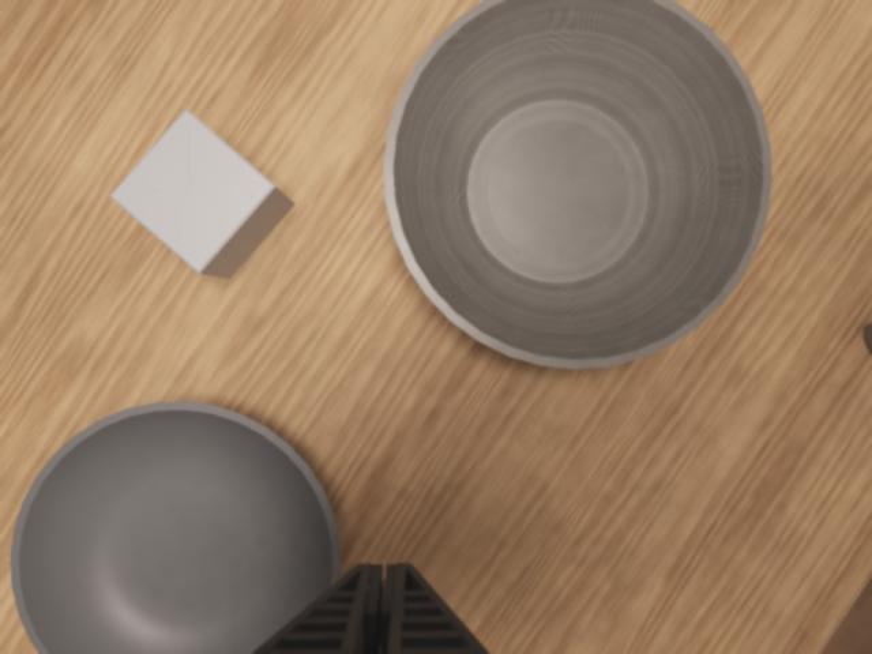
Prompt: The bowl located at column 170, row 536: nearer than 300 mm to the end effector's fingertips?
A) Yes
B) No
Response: A

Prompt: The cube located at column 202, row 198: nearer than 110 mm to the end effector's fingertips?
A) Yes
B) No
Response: B

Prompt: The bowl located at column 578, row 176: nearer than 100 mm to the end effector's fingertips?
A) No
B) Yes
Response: A

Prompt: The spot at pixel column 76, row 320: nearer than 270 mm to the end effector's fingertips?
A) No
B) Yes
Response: B

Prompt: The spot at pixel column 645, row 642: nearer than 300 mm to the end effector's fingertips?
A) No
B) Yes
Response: B

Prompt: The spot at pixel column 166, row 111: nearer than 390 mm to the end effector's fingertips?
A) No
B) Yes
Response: B

